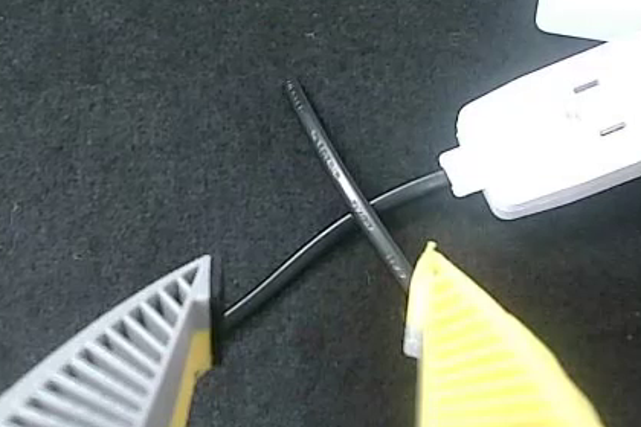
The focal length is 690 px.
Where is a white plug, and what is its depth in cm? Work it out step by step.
Location: (608, 116)
Opposite edges: (545, 67), (595, 193)
Size in pixels = √((595 − 545)² + (193 − 67)²) = 136 px
Physical size ≈ 3.2 cm
Distance from the camera = focal length × physical size / size in pixels = 690 × 3.2 / 136 = 16.2 cm
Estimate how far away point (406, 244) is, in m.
0.175
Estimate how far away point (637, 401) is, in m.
0.154
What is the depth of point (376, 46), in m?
0.197
